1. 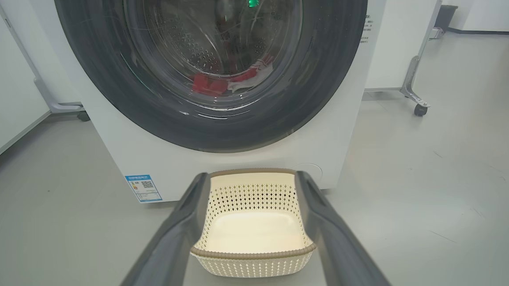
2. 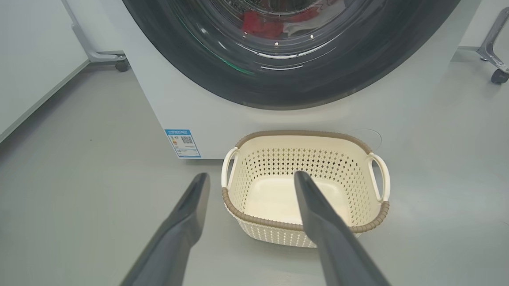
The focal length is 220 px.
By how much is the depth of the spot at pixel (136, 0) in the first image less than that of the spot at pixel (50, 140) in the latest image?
37.2 cm
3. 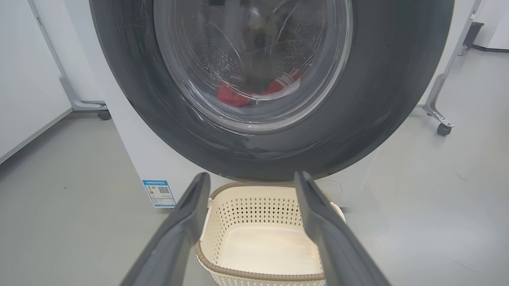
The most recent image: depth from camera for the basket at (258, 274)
around 33.6 cm
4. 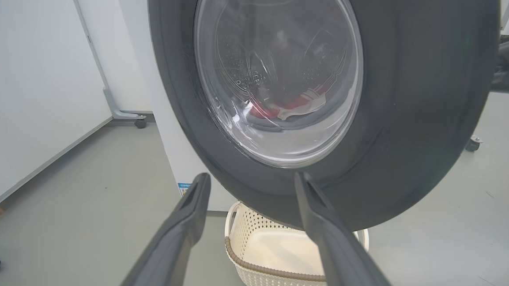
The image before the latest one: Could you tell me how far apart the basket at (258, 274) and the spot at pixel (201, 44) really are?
around 41.2 cm
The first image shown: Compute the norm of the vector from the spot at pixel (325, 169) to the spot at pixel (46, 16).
around 63.8 cm
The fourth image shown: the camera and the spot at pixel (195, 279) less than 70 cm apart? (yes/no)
yes
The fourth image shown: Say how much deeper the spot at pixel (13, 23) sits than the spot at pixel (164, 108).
around 20.4 cm
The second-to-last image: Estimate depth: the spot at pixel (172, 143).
around 42.3 cm
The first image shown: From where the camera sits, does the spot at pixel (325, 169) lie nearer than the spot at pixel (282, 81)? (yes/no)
no
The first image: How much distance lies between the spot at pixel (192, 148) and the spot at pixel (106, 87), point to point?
around 18.7 cm
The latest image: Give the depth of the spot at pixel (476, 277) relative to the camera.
around 48.4 cm
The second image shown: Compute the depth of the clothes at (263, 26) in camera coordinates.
around 38.9 cm
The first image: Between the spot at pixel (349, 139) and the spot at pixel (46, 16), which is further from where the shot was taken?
the spot at pixel (349, 139)
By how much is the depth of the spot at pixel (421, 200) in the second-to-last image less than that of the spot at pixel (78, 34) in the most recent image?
26.5 cm
